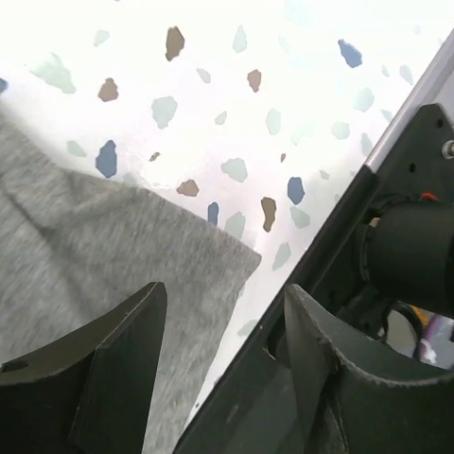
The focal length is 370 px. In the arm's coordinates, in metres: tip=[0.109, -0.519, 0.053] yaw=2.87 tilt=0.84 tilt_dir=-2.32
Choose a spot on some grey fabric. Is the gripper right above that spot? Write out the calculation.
Grey fabric: pixel (43, 245)
Going straight down, the gripper lands at: (187, 268)
Error right in the image ≈ -0.063 m
Error up in the image ≈ 0.019 m
Image right, in the arm's axes = (cos(yaw), sin(yaw)) = (cos(2.87), sin(2.87)) = (-0.963, 0.268)
Image up, in the arm's axes = (-sin(yaw), cos(yaw)) = (-0.268, -0.963)
Move = error right × image right + error up × image up = -0.063 × (-0.963, 0.268) + 0.019 × (-0.268, -0.963) = (0.056, -0.035) m
New position = tip + move = (0.109, -0.519) + (0.056, -0.035) = (0.165, -0.554) m
Distance to move = √(0.056² + (-0.035)²) = 0.066 m
Lined up (within 0.02 m)? 0.066 ≥ 0.02, so no
